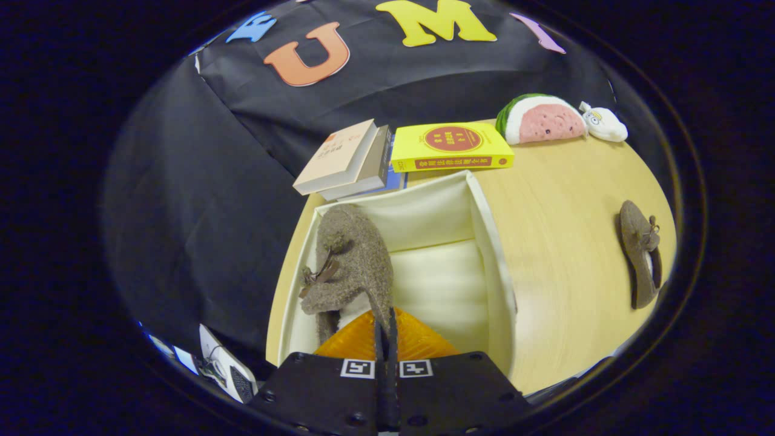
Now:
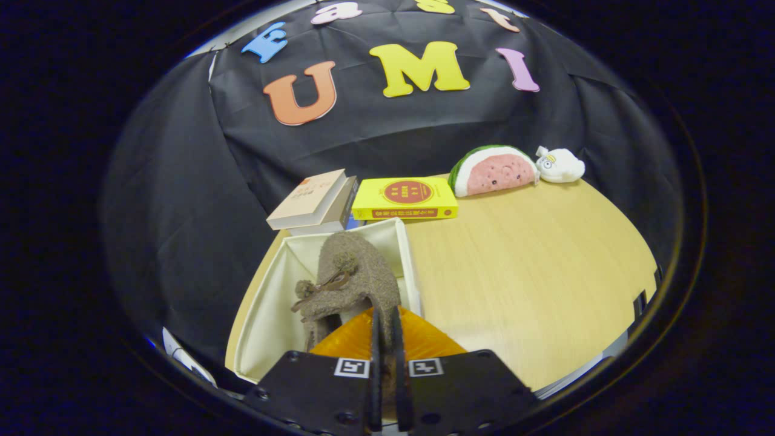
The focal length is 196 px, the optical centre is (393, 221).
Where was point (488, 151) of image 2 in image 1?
[536, 99]
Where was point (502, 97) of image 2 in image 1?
[532, 52]
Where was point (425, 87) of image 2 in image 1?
[449, 37]
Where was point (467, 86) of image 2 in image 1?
[494, 38]
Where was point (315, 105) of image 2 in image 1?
[326, 62]
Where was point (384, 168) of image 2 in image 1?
[417, 116]
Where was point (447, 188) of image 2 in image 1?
[497, 134]
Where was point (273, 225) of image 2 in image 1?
[302, 190]
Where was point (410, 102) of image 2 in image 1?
[435, 51]
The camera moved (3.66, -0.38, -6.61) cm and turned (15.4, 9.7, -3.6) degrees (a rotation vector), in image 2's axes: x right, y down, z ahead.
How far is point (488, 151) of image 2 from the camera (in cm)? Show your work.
Match in image 1: (536, 99)
Lens distortion: too large to triangulate
Estimated depth ≈ 49.0 cm
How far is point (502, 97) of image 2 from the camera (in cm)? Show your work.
Match in image 1: (532, 52)
Lens distortion: too large to triangulate
Estimated depth ≈ 56.8 cm
